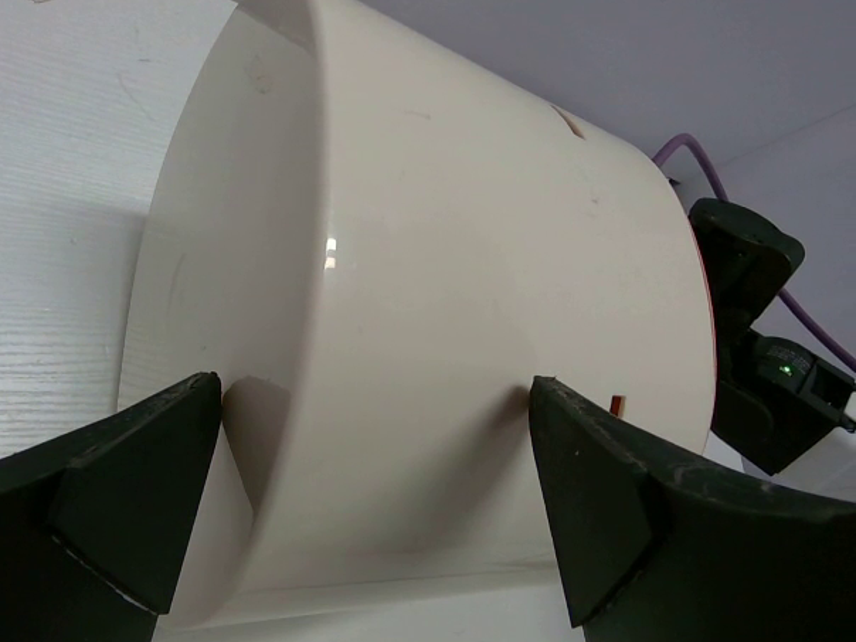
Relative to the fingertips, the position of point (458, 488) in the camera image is lower.
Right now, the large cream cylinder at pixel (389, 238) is 4.4cm from the gripper tips.
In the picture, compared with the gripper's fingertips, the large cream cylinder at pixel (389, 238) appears higher.
